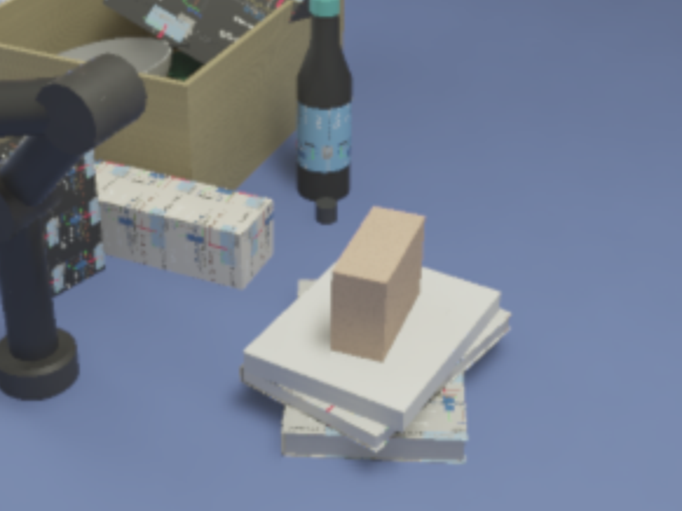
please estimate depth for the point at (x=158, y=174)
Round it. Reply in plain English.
Roughly 1.3 metres from the viewpoint.

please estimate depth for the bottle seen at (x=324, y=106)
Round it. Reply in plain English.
Roughly 1.3 metres from the viewpoint.

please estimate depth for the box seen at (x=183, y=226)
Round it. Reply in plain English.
Roughly 1.2 metres from the viewpoint.

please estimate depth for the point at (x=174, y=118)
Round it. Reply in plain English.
Roughly 1.3 metres from the viewpoint.

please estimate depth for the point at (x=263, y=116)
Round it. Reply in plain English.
Roughly 1.4 metres from the viewpoint.

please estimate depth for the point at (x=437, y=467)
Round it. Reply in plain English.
Roughly 1.0 metres from the viewpoint.

